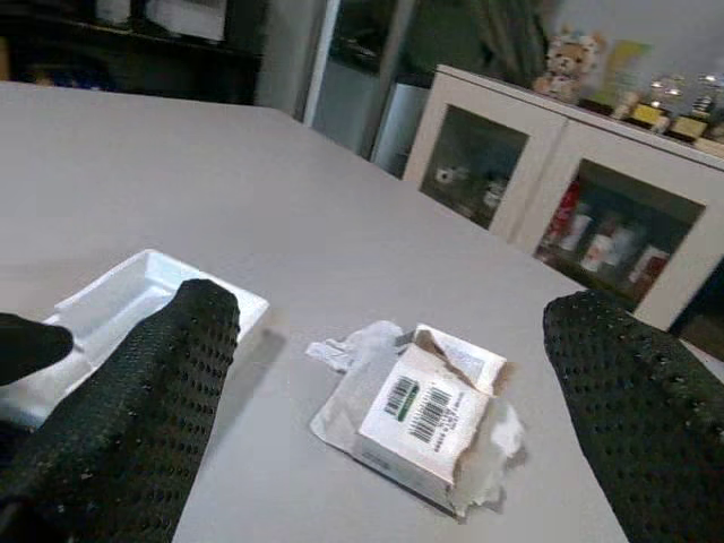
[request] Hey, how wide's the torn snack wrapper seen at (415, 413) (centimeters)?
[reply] Just about 11.9 cm.
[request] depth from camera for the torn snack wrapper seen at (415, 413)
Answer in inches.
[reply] The camera is 10.0 in from the torn snack wrapper seen at (415, 413).
